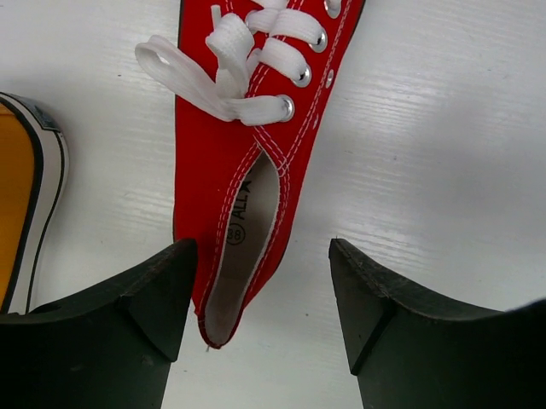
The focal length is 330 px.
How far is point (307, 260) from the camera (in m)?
0.21
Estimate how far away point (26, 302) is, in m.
0.21
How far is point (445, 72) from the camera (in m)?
0.18
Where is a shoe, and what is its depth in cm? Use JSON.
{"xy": [32, 146], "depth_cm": 17.1}
